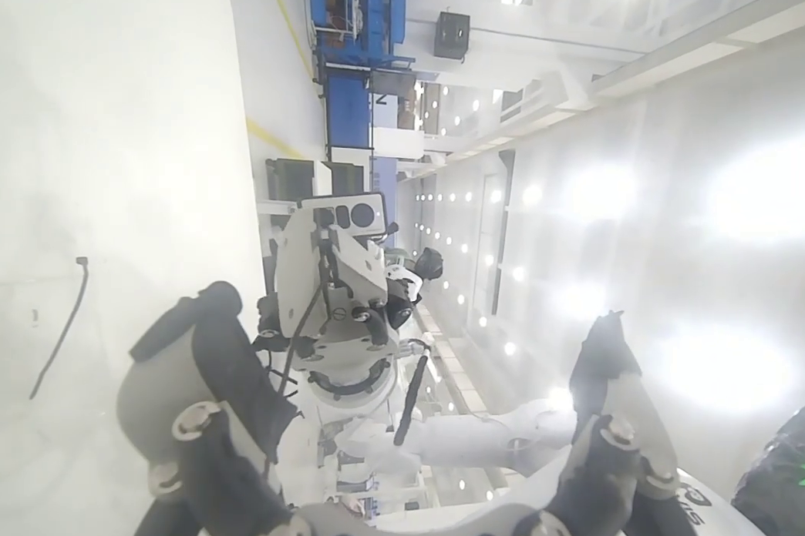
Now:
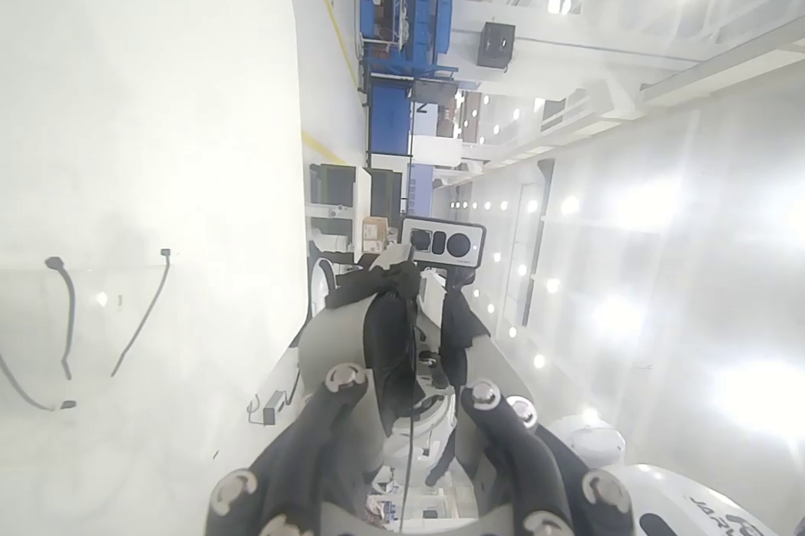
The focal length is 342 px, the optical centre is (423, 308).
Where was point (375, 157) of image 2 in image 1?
[335, 150]
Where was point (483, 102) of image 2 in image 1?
[442, 93]
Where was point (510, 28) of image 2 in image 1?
[465, 18]
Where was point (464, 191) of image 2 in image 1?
[428, 183]
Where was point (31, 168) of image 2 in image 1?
out of view
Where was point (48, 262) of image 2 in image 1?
out of view
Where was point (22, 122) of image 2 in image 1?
out of view
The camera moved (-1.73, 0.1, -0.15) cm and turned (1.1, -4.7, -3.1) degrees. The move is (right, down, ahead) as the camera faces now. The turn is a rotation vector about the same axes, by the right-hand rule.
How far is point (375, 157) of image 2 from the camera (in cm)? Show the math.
In image 1: (335, 150)
Lens distortion: small
With the camera's turn undone = (335, 150) rotated by (-1.1, 4.7, 3.1) degrees = (373, 157)
Shift in x = 373 - 375 = -2 px, too small to triangulate
Depth by eye ≈ 542.6 cm
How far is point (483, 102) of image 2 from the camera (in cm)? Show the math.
In image 1: (442, 93)
Lens distortion: small
With the camera's turn undone = (442, 93) rotated by (-1.1, 4.7, 3.1) degrees = (481, 102)
Shift in x = 481 - 483 = -2 px, too small to triangulate
Depth by eye ≈ 623.2 cm
